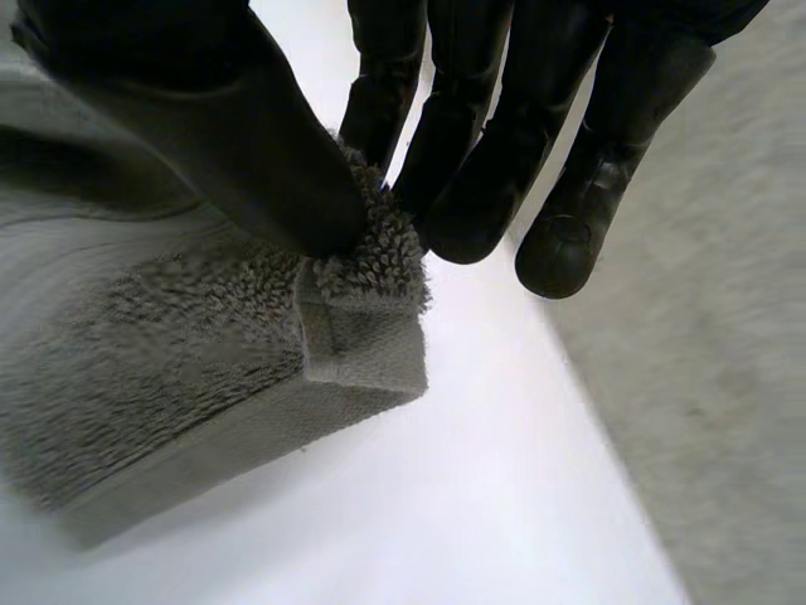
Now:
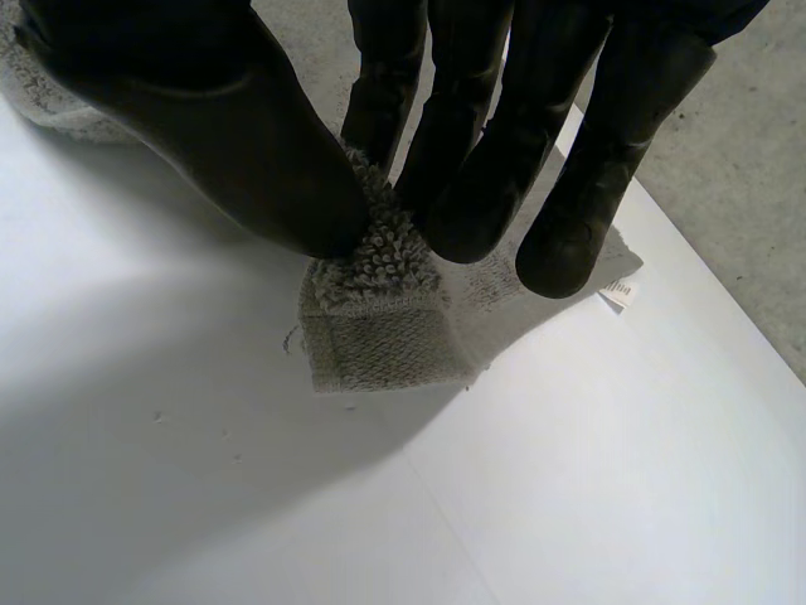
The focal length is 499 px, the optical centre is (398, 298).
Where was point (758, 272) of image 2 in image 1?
[633, 423]
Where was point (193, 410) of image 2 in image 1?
out of view
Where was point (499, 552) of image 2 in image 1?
out of view
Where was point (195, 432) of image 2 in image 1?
out of view
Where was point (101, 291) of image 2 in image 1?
out of view
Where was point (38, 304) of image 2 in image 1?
out of view
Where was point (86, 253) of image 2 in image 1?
out of view
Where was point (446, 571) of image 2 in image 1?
out of view
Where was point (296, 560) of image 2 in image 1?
out of view
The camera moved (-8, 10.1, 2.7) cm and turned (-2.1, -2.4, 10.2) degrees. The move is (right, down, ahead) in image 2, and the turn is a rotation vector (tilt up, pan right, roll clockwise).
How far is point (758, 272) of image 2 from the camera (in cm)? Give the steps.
In image 1: (633, 423)
Lens distortion: small
Corrected for the turn = (633, 423) rotated by (2.1, 2.4, -10.2) degrees = (674, 360)
Shift in y = 360 - 272 = 88 px
Pixels from centre = 360 - 298 = 62 px
Depth = (focal length * move down - pixels from centre * move ahead) / shift = (499 * 10.1 - 62 * 2.7) / 88 = (5039.9 - 167.4) / 88 = 4872.5 / 88 = 55.4 cm
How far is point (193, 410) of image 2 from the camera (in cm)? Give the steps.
In image 1: out of view, so can't triangulate
Estimated depth ~ 14.4 cm
